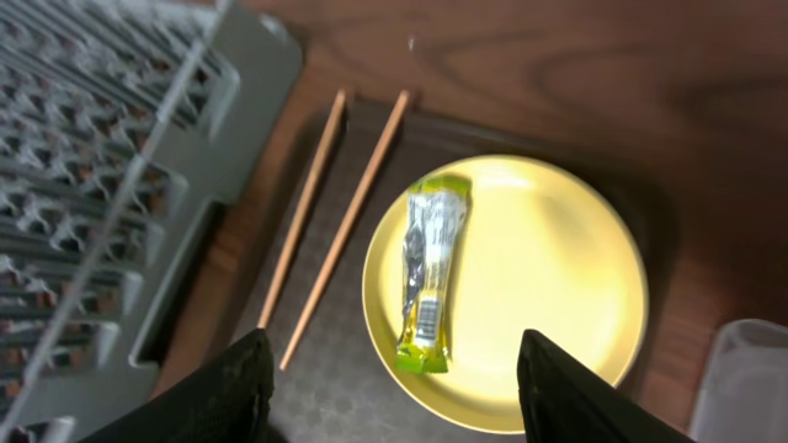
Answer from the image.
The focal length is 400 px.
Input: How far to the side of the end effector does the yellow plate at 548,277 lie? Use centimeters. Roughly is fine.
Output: Right 11cm
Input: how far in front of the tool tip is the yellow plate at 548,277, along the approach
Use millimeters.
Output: 166mm
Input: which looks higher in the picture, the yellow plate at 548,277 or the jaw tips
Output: The yellow plate at 548,277
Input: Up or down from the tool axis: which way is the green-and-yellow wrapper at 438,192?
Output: Down
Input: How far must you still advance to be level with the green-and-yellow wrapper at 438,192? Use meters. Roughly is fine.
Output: 0.20m
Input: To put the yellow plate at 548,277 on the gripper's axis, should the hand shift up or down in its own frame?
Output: Down
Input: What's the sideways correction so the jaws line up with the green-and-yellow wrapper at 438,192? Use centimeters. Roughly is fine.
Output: Right 3cm
